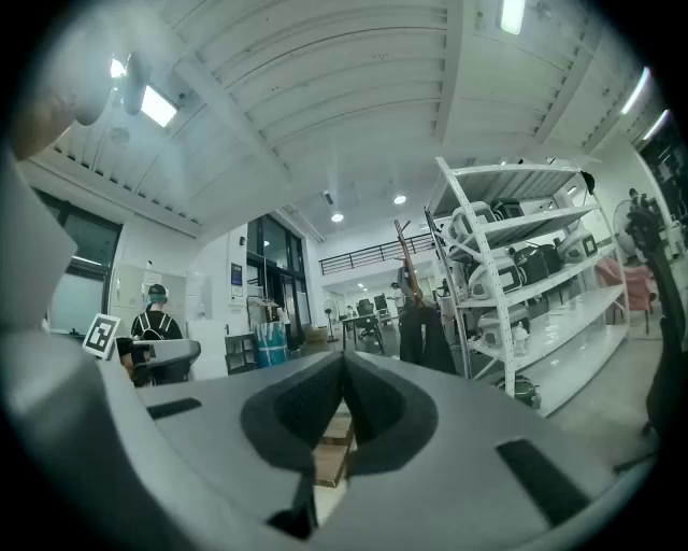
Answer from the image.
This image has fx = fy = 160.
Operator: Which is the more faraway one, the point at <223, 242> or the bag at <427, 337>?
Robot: the point at <223, 242>
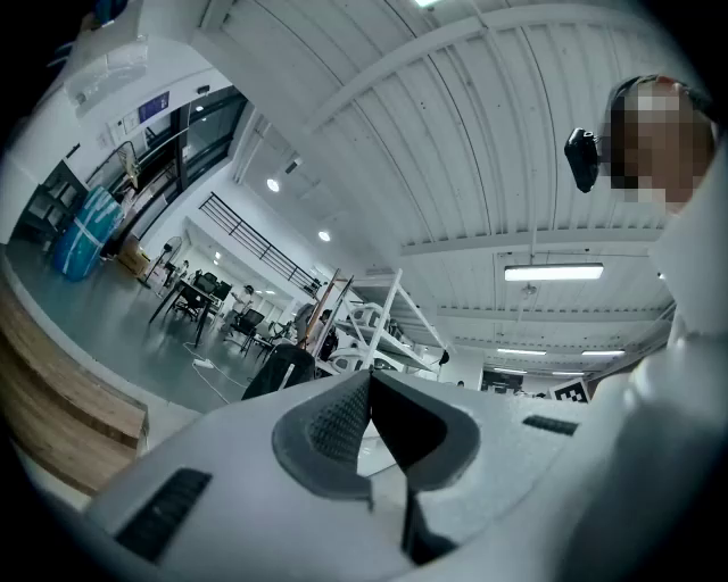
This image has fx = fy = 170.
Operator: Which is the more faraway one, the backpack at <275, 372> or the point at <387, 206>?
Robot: the point at <387, 206>
